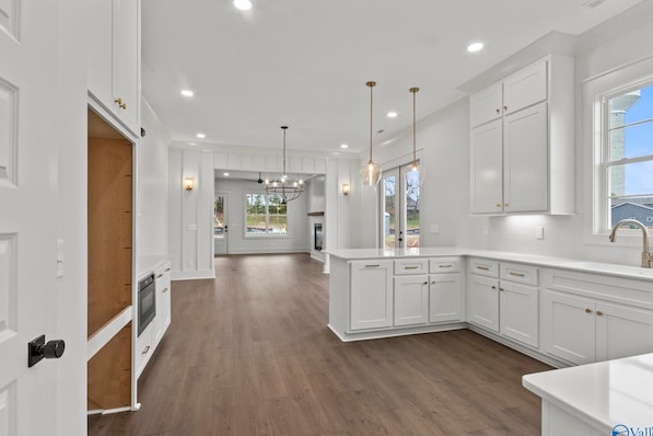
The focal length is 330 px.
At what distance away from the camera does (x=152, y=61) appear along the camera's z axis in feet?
11.4

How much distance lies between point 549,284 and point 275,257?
895 centimetres

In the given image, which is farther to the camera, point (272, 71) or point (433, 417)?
point (272, 71)

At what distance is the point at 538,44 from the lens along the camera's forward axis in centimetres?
306

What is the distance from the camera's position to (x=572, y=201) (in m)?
3.13

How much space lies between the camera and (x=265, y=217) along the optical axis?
12.6 meters

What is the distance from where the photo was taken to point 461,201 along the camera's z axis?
4633mm

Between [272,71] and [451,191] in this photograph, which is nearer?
[272,71]

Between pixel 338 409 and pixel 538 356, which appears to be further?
pixel 538 356

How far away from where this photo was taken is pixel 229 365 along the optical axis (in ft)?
9.66

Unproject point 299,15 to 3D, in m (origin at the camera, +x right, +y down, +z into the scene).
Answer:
(-0.22, -1.65, 2.70)

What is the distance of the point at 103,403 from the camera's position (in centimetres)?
220

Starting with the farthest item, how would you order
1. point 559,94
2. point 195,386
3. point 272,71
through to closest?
point 272,71, point 559,94, point 195,386

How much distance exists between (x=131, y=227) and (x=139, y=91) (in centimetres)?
90

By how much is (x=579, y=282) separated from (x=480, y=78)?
7.95ft

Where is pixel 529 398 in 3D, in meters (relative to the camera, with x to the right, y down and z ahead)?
(1.42, 1.26, 2.33)

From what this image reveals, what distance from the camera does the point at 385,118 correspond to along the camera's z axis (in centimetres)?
548

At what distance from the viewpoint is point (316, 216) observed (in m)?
11.3

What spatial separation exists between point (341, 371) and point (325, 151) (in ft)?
19.0

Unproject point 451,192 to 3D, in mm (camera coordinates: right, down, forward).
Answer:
(1817, -376, 4831)

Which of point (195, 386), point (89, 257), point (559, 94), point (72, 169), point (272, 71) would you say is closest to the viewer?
point (72, 169)

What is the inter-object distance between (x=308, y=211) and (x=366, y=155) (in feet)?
17.4

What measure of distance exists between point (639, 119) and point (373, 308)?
113 inches
